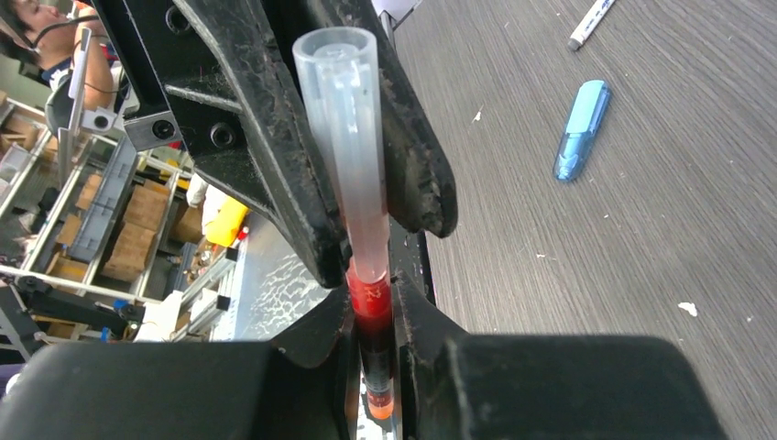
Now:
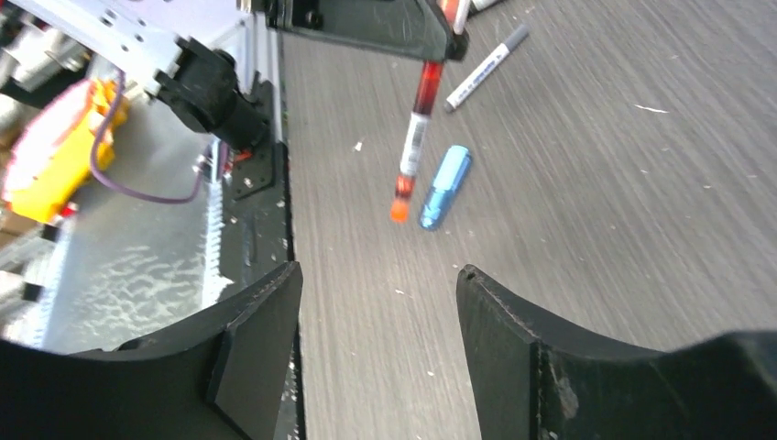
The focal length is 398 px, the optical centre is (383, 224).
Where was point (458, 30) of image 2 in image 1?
moved
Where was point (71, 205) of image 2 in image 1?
[244, 229]
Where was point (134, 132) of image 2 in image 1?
hidden
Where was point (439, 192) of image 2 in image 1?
[574, 136]
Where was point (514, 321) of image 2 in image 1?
on the gripper
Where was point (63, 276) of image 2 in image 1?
[242, 287]
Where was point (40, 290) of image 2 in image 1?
[229, 300]
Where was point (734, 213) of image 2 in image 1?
out of view
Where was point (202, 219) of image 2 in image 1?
hidden
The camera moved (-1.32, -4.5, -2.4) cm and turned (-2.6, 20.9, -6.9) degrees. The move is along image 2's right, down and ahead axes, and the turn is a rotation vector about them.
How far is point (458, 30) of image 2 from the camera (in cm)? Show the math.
In image 1: it moved, so can't triangulate
Estimated depth ≈ 17.4 cm
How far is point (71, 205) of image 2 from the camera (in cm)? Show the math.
In image 1: (244, 229)
Lens distortion: small
Corrected for the turn = (244, 229) rotated by (2.6, -20.9, 6.9) degrees = (49, 179)
Shift in y = 179 - 205 = -26 px
Pixels from centre = 179 - 224 = -45 px
Depth = (focal length · move down - pixels from centre · move ahead) / shift = (398 · (-4.5) - (-45) · (-2.4)) / (-26) = (-1791 - 108) / (-26) = -1899 / (-26) = 73.0 cm
